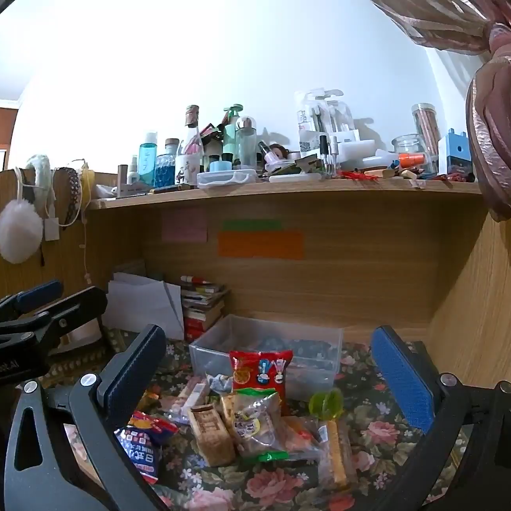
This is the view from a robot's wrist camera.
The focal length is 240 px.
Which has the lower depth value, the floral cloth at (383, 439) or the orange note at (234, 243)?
The closer one is the floral cloth.
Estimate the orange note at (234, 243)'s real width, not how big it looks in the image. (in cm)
About 5.9 centimetres across.
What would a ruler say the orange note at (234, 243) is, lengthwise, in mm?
It measures roughly 201 millimetres.
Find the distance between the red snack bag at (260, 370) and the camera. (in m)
Estimated at 0.316 metres.
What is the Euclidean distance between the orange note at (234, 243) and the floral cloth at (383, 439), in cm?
It comes to 49.0 centimetres.
